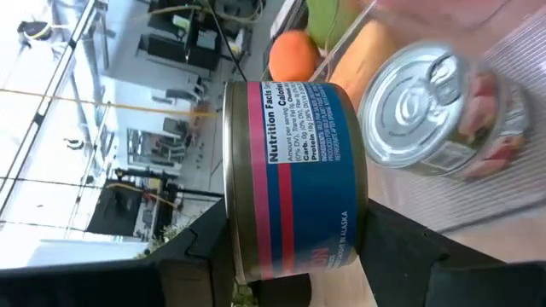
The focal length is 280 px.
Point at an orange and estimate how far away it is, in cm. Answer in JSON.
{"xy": [291, 52], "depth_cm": 34.9}
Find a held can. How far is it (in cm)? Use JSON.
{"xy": [293, 178], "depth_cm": 8.0}
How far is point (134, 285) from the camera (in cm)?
3.5
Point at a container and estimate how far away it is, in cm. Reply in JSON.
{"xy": [435, 111], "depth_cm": 16.9}
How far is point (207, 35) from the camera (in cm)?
439.9
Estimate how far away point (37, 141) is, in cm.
319.2
